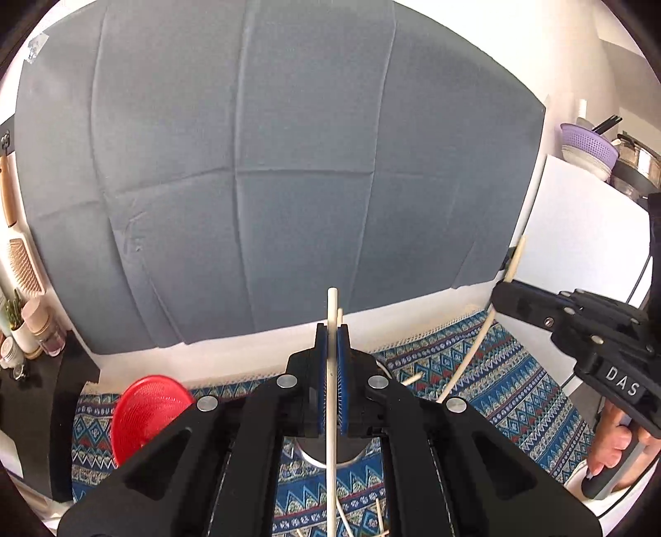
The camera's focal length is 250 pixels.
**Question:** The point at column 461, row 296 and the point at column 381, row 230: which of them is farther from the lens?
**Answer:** the point at column 461, row 296

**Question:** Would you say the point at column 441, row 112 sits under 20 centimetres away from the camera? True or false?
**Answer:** false

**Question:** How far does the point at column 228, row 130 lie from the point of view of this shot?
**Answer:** roughly 26.3 centimetres

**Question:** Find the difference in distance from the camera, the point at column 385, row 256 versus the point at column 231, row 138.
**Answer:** roughly 21.3 centimetres

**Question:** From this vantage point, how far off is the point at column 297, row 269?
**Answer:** roughly 42.2 centimetres

